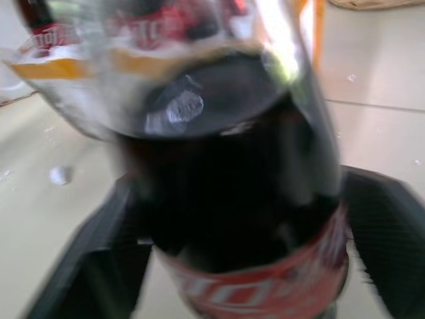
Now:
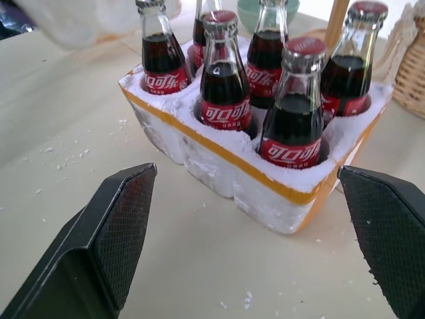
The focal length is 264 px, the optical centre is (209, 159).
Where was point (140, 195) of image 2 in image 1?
on the gripper
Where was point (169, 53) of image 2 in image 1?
out of view
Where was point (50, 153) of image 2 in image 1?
out of view
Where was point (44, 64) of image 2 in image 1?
out of view
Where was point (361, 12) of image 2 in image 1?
out of view
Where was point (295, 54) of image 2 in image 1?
out of view
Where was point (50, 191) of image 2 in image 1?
out of view
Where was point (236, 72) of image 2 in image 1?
out of view
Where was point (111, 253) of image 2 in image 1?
on the gripper
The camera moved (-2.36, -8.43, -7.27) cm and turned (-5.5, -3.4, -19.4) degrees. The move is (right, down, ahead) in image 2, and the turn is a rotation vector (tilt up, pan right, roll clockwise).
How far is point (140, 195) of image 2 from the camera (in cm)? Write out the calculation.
Same point in image 1: it moves with the camera, so can't triangulate
Estimated depth ≈ 8.5 cm
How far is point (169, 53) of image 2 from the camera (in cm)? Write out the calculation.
Same point in image 1: out of view, so can't triangulate
Estimated depth ≈ 26.6 cm
